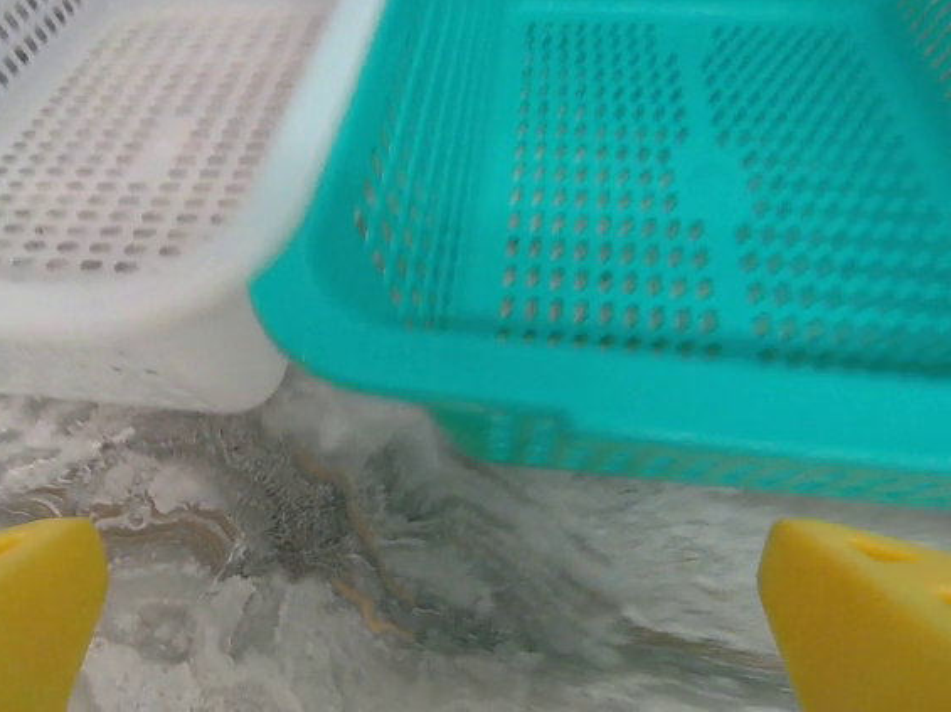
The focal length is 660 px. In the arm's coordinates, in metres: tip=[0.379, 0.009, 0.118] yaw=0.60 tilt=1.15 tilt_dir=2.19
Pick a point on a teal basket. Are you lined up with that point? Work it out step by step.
Teal basket: pixel (581, 411)
Where the gripper would land if lowered vertically: (450, 697)
Gap right in the picture ≈ 0.024 m
Gap up in the picture ≈ 0.022 m
Picture right, in the arm's axes = (cos(yaw), sin(yaw)) = (cos(0.60), sin(0.60)) = (0.825, 0.565)
Picture up, in the arm's axes = (-sin(yaw), cos(yaw)) = (-0.565, 0.825)
Move = gap right · picture right + gap up · picture up = 0.024 · (0.825, 0.565) + 0.022 · (-0.565, 0.825) = (0.007, 0.032) m
Target = tip + move = (0.379, 0.009) + (0.007, 0.032) = (0.386, 0.041) m
Distance to move = √(0.007² + 0.032²) = 0.033 m
Lined up (within 0.02 m)? 0.033 ≥ 0.02, so no
